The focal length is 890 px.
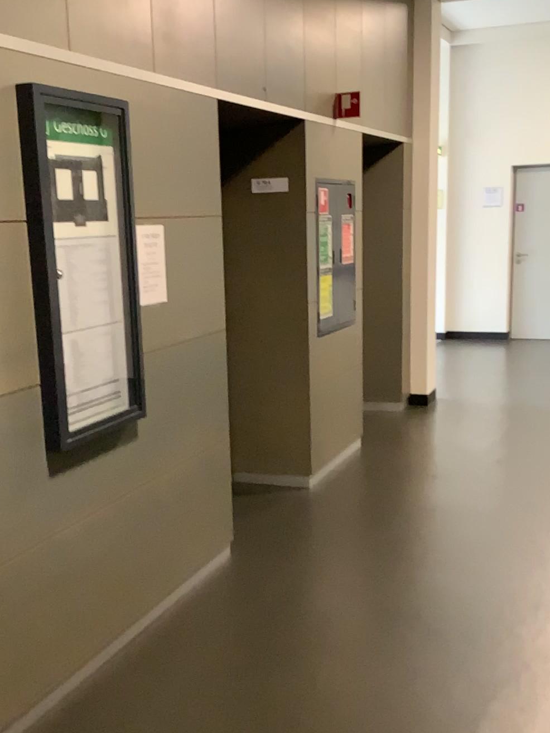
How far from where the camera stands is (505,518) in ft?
15.1

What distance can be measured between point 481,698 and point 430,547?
132 cm

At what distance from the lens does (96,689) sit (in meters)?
3.02

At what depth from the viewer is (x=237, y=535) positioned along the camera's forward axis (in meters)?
4.47

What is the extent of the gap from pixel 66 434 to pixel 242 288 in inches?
86.5

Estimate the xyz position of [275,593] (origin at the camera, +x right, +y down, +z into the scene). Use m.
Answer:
(0.00, 0.97, 3.78)

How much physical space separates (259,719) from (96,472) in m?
0.99

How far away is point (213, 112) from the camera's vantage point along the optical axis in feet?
12.8

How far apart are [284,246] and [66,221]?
2.23 m

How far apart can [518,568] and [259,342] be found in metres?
1.87

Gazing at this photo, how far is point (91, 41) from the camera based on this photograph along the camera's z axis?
2.98 metres

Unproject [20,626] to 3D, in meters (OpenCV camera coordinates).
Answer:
(-0.79, 0.81, 2.74)

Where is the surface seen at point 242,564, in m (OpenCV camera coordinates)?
(-0.15, 0.91, 4.10)

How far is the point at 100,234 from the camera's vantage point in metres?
3.06

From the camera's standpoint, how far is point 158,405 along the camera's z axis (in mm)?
3503

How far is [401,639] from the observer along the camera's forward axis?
3.35m

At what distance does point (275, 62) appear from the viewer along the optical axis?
4.56 m
